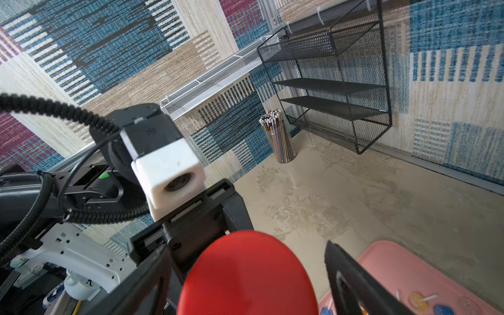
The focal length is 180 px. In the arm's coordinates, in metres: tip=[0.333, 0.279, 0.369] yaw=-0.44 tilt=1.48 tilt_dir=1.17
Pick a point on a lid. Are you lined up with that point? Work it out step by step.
Lid: pixel (245, 275)
Spot straight below the gripper: (250, 256)
Error right in the picture ~ 0.000 m
Error up in the picture ~ -0.011 m
Picture right, in the arm's axes = (cos(yaw), sin(yaw)) = (cos(-0.44), sin(-0.44)) = (0.905, -0.426)
Picture up, in the arm's axes = (-sin(yaw), cos(yaw)) = (0.426, 0.905)
Move = error right * picture right + error up * picture up = 0.000 * (0.905, -0.426) + (-0.011) * (0.426, 0.905) = (-0.005, -0.010) m
Goal = tip + move = (0.333, 0.279) + (-0.005, -0.010) = (0.328, 0.269) m
Distance to move = sqrt((-0.005)**2 + (-0.010)**2) = 0.011 m
Lined up (within 0.02 m)? 0.011 < 0.02, so yes
